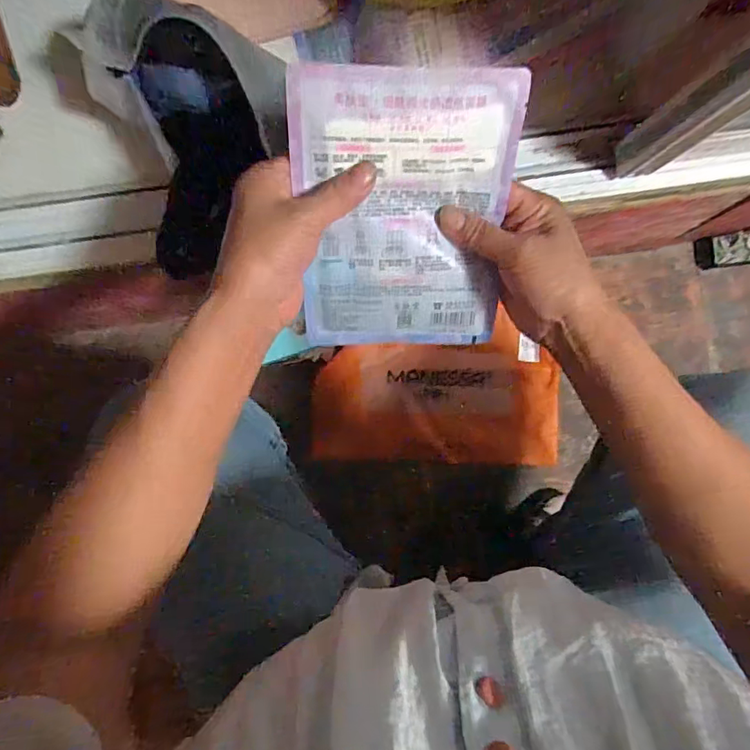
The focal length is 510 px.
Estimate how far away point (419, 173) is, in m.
0.314
